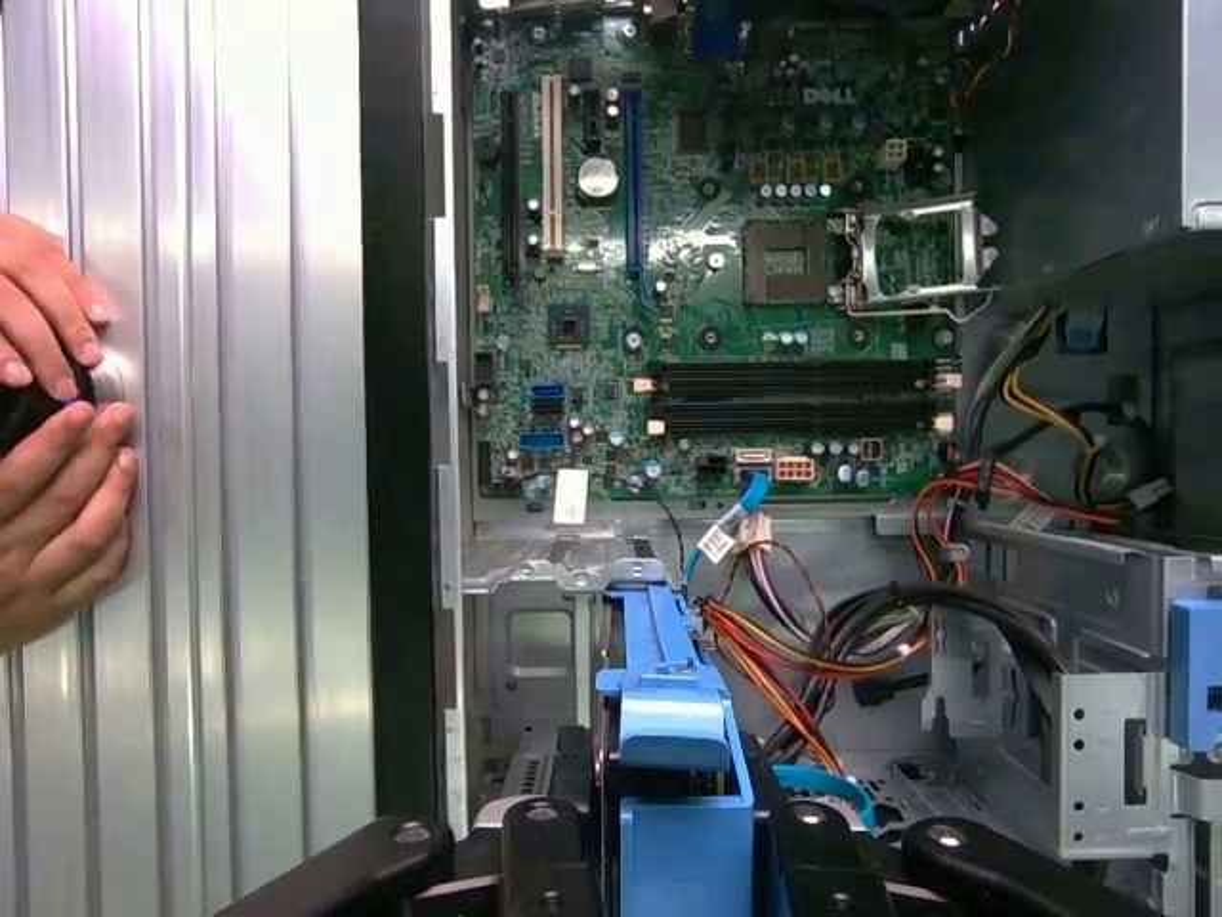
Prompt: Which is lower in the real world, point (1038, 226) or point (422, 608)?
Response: Point (1038, 226)

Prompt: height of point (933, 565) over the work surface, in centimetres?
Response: 1.8cm

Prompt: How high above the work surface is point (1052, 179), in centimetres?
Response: 8.3cm

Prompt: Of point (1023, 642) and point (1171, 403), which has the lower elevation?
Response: Point (1171, 403)

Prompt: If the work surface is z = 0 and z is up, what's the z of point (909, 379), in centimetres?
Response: 1.9cm

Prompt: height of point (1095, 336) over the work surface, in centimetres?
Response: 0.0cm

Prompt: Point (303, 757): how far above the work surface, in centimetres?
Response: 0.0cm

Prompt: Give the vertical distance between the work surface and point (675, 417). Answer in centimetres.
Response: 1.8cm

